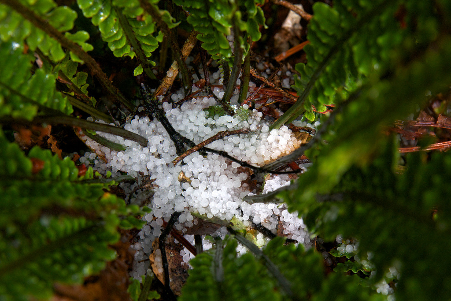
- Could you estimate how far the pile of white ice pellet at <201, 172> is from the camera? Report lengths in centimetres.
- 27.9 cm
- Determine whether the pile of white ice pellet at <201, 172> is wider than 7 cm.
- Yep
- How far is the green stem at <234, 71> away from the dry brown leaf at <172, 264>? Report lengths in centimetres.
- 16.4 cm
